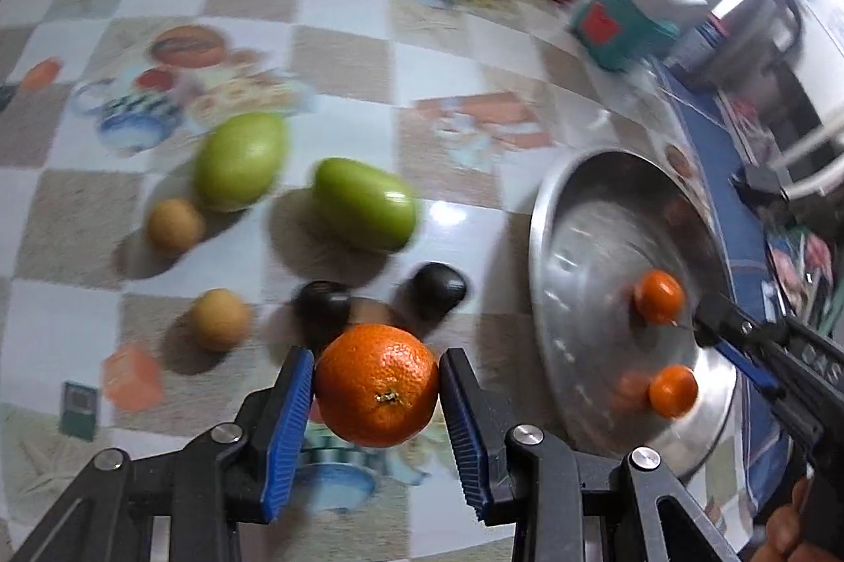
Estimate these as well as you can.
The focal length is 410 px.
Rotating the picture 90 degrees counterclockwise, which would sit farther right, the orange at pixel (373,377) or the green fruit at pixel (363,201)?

The orange

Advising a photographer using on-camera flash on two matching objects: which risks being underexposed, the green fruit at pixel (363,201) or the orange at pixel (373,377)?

The green fruit

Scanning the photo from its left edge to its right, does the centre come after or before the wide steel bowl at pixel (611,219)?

Before

